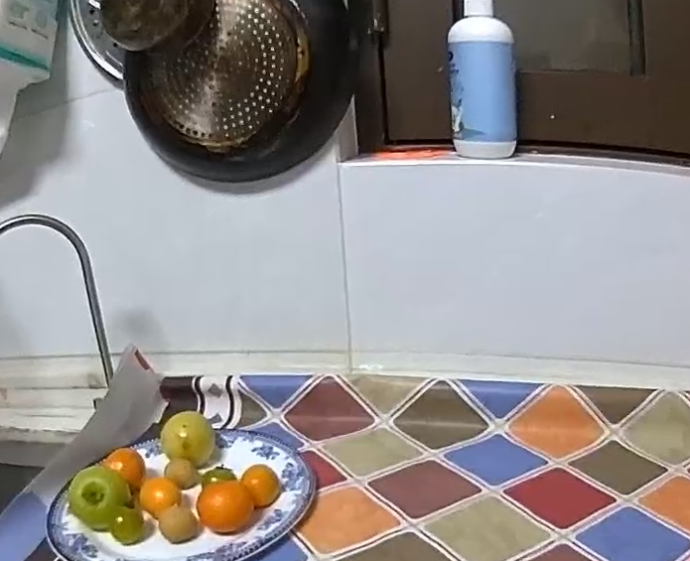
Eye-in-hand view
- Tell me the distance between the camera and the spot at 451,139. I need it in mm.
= 598
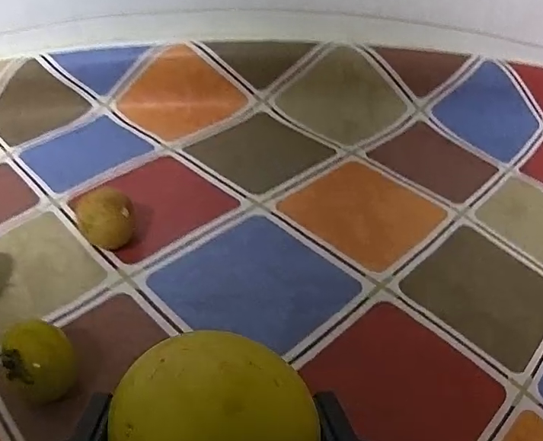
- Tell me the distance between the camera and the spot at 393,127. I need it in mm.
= 304
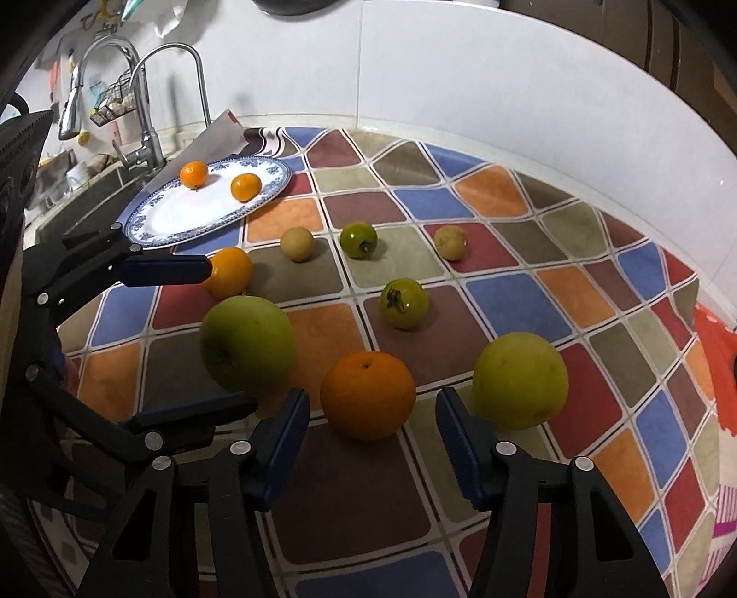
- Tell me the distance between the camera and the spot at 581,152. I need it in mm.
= 217
